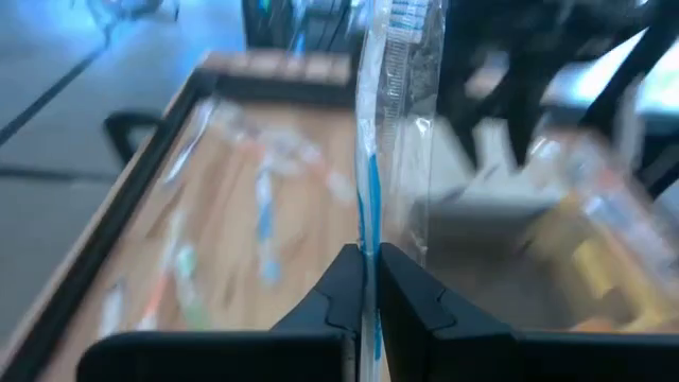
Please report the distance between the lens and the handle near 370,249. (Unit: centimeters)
About 9.7 cm from the camera.
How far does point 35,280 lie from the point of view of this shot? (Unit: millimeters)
Depth: 1251 mm.
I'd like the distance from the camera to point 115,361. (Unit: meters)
Close to 0.034 m.
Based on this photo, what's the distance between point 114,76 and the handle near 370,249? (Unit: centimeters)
~269.7 cm
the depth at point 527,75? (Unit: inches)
About 8.4 in.
